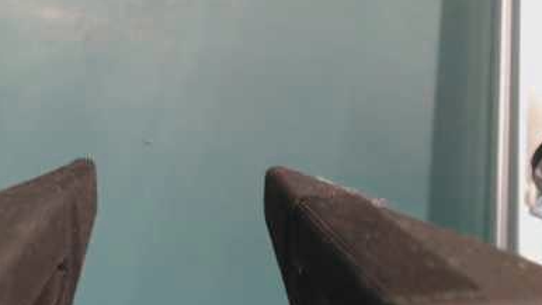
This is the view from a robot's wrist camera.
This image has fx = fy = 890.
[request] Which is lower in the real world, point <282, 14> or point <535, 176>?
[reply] Point <282, 14>.
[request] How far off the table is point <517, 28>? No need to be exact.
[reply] 19 millimeters.
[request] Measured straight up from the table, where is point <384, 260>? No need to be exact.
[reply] 222 millimeters.
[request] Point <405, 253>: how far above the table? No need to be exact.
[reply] 221 millimeters.
